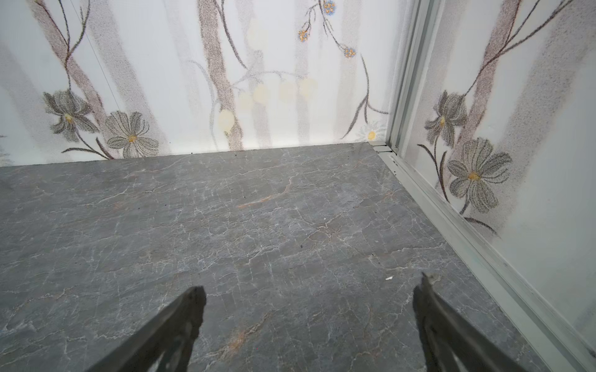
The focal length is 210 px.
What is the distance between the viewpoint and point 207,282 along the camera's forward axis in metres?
0.223

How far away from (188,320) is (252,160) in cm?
35.0

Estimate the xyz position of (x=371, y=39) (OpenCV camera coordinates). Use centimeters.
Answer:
(13.2, -26.5, 42.8)

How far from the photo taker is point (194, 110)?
1.472 ft

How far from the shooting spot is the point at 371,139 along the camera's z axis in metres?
0.530

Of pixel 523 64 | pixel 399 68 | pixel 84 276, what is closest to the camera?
pixel 84 276

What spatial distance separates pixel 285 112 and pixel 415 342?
450 mm

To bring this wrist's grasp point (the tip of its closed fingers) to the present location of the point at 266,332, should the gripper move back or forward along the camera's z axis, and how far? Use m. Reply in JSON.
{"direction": "forward", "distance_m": 0.092}

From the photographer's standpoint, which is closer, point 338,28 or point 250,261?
point 250,261

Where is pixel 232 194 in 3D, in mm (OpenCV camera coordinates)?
(-117, 24, 338)

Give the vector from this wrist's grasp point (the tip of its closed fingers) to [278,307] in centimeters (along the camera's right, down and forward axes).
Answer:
(-2.5, 6.6, 10.8)

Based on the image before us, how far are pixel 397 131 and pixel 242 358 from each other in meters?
0.484

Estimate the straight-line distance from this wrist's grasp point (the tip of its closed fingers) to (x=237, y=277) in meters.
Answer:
0.159

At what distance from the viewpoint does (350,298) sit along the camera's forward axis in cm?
20.9

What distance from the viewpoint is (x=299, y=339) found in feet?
0.595

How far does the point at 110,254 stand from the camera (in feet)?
0.823

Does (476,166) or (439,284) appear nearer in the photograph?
(439,284)

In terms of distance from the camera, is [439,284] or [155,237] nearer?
[439,284]

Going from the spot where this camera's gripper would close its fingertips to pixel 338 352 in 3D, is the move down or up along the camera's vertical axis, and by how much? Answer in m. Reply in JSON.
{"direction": "down", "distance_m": 0.084}

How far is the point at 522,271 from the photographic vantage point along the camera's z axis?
0.867ft

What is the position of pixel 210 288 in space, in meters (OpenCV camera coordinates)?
(-0.098, 0.106, 0.218)

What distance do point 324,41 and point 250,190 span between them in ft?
1.025

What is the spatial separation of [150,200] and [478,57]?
1.739 ft

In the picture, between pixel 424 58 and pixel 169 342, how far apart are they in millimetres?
512

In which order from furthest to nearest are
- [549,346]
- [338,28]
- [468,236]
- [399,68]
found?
[399,68] > [338,28] > [468,236] > [549,346]

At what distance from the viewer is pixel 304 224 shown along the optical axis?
286 mm

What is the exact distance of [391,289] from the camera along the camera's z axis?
0.705 ft
